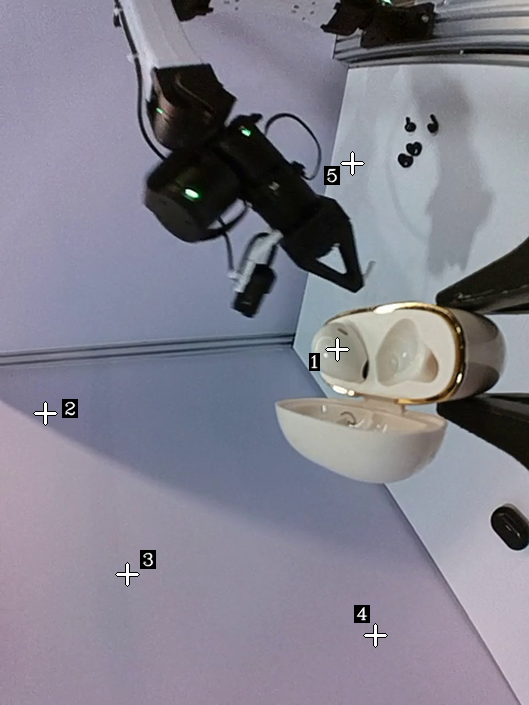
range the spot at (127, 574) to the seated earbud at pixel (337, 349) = 20.6 inches
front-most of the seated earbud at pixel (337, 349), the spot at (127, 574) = the seated earbud at pixel (337, 349)
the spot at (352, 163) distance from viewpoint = 26.0 inches
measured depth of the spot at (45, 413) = 27.1 inches
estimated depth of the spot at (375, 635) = 16.3 inches
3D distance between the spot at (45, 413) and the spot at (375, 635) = 28.5 inches
